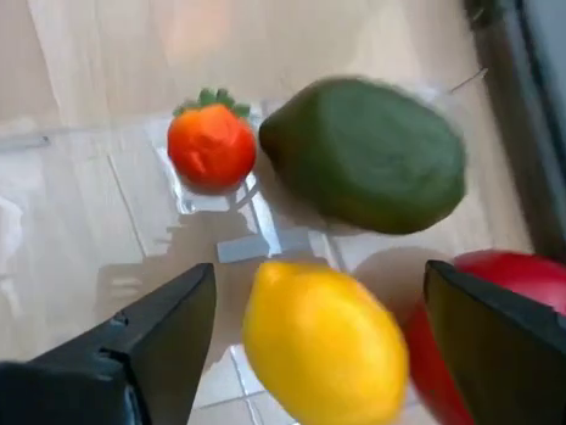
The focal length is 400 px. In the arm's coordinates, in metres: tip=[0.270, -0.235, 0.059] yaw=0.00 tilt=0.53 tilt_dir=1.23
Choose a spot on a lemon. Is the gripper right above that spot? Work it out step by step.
Lemon: at (325, 346)
Spot straight below the gripper: (305, 287)
Error right in the image ≈ 0.004 m
Error up in the image ≈ -0.016 m
Image right, in the arm's axes = (cos(yaw), sin(yaw)) = (cos(0.00), sin(0.00)) = (1.000, 0.000)
Image up, in the arm's axes = (-sin(yaw), cos(yaw)) = (0.000, 1.000)
Move = error right × image right + error up × image up = 0.004 × (1.000, 0.000) + (-0.016) × (0.000, 1.000) = (0.004, -0.016) m
Target = tip + move = (0.270, -0.235) + (0.004, -0.016) = (0.274, -0.251) m
Distance to move = √(0.004² + (-0.016)²) = 0.016 m
Lined up (within 0.02 m)? 0.016 < 0.02, so yes
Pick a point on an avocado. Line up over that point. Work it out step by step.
Avocado: at (366, 151)
Spot straight below the gripper: (305, 287)
Error right in the image ≈ 0.021 m
Error up in the image ≈ 0.044 m
Image right, in the arm's axes = (cos(yaw), sin(yaw)) = (cos(0.00), sin(0.00)) = (1.000, 0.000)
Image up, in the arm's axes = (-sin(yaw), cos(yaw)) = (0.000, 1.000)
Move = error right × image right + error up × image up = 0.021 × (1.000, 0.000) + 0.044 × (0.000, 1.000) = (0.021, 0.044) m
Target = tip + move = (0.270, -0.235) + (0.021, 0.044) = (0.291, -0.191) m
Distance to move = √(0.021² + 0.044²) = 0.049 m
Lined up to begin with (within 0.02 m)? 0.049 ≥ 0.02, so no
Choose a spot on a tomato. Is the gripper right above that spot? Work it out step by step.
Tomato: at (556, 290)
Spot straight below the gripper: (305, 287)
Error right in the image ≈ 0.071 m
Error up in the image ≈ 0.000 m
Image right, in the arm's axes = (cos(yaw), sin(yaw)) = (cos(0.00), sin(0.00)) = (1.000, 0.000)
Image up, in the arm's axes = (-sin(yaw), cos(yaw)) = (0.000, 1.000)
Move = error right × image right + error up × image up = 0.071 × (1.000, 0.000) + 0.000 × (0.000, 1.000) = (0.071, 0.000) m
Target = tip + move = (0.270, -0.235) + (0.071, 0.000) = (0.341, -0.235) m
Distance to move = √(0.071² + 0.000²) = 0.071 m
Lined up (within 0.02 m)? 0.071 ≥ 0.02, so no
